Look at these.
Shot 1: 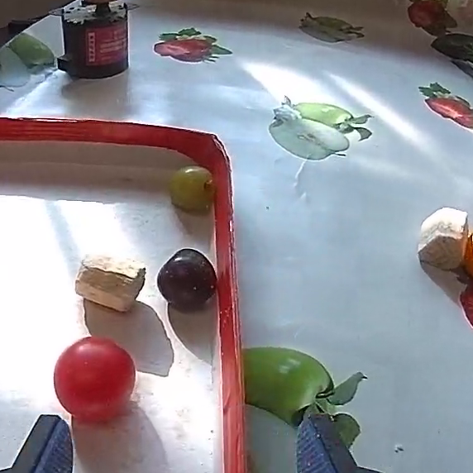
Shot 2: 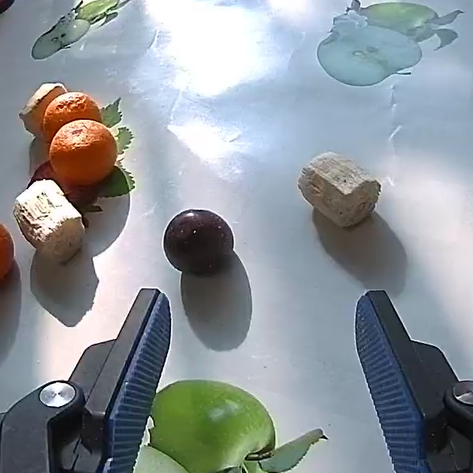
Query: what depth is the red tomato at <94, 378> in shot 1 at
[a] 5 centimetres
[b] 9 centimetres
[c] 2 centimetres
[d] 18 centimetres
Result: [d]
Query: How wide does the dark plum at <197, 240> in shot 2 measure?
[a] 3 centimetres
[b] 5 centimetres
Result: [a]
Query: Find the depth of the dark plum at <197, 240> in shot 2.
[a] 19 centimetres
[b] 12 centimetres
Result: [a]
